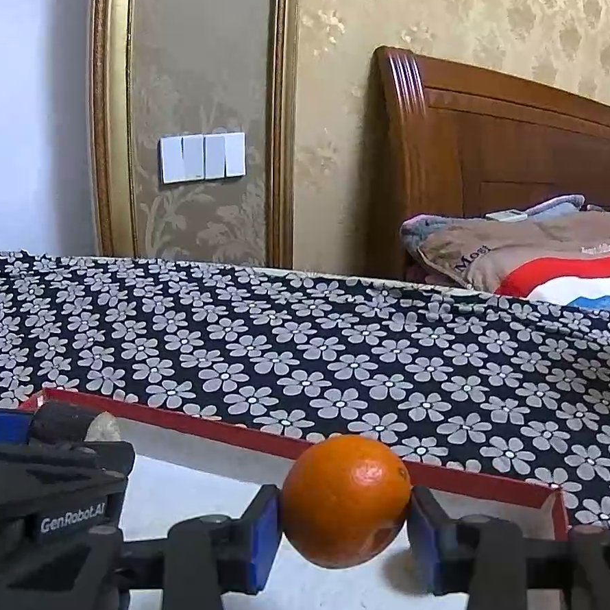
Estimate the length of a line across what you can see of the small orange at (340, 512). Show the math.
Real size ~ 3.7 cm
Edge pixels: (328, 567), (358, 435)
Size in the image = sqrt((358 - 328)**2 + (567 - 435)**2) = 135 px
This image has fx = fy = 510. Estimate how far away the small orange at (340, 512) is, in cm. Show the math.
Depth = focal length * real size / size in the image = 510 * 3.7 / 135 = 14.0 cm
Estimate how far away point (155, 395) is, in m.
0.363
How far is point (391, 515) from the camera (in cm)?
13.2
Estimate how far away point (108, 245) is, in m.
0.882
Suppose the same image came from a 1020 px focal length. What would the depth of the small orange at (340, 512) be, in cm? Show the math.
Depth = focal length * real size / size in the image = 1020 * 3.7 / 135 = 28.0 cm
